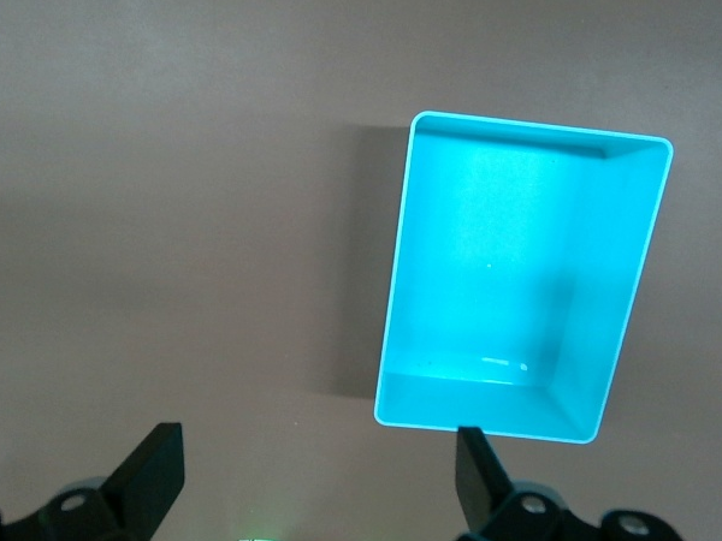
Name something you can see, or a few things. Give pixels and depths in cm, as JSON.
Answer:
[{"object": "bin", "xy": [515, 253], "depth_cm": 55.0}]

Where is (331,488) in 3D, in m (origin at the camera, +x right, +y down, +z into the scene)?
(-0.040, 0.300, 0.638)

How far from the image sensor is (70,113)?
51.2 cm

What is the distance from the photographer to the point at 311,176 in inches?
20.84

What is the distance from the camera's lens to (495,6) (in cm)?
48.4

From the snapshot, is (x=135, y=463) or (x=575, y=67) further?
(x=575, y=67)

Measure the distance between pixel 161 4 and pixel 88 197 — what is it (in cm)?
23.1

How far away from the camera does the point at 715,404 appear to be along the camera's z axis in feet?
1.976

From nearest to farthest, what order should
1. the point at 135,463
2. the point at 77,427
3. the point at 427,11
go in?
the point at 135,463
the point at 427,11
the point at 77,427

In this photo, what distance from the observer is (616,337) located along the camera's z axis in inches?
17.71

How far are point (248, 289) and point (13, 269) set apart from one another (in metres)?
0.288

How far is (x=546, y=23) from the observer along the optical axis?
1.601ft

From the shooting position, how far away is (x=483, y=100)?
1.666 ft

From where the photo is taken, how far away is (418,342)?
581 millimetres

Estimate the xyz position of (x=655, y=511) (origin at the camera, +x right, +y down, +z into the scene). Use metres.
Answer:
(0.406, 0.333, 0.644)

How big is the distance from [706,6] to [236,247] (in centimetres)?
56.9

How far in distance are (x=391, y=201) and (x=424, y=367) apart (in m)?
0.213

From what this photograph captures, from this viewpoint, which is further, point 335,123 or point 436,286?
point 436,286
